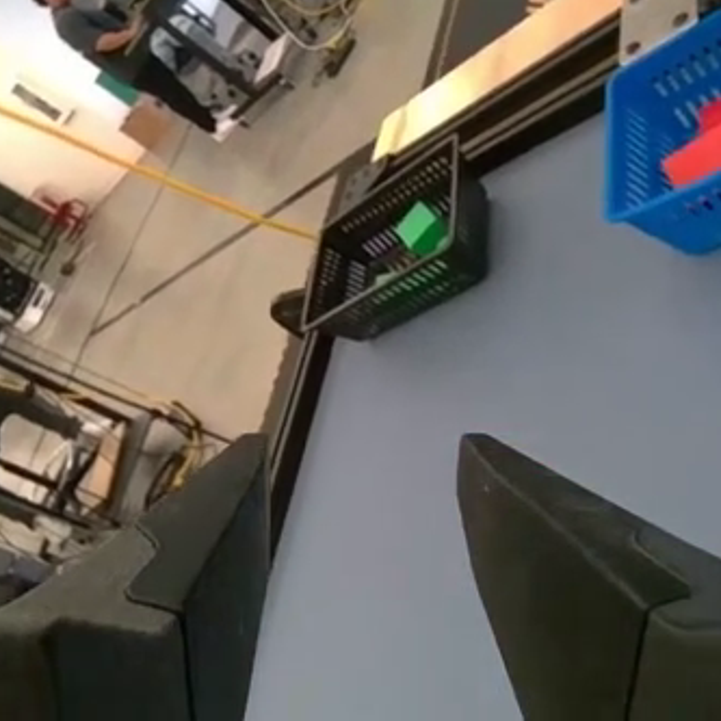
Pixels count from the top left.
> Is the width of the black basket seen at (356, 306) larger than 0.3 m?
No
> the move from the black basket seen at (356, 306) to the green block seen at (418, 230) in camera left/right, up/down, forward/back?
Right 0.046 m, up 0.056 m, forward 0.000 m
